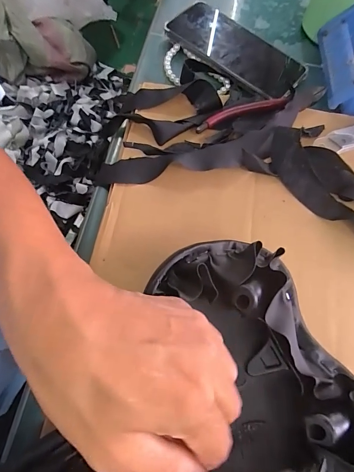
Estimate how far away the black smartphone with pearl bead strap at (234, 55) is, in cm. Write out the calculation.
Edge pixels: (177, 15), (291, 90)
True size ~ 15.8 cm
Size in the image = sqrt((291 - 177)**2 + (90 - 15)**2) = 136 px
Focal length ~ 320 px
Depth = focal length * true size / size in the image = 320 * 15.8 / 136 = 37.2 cm
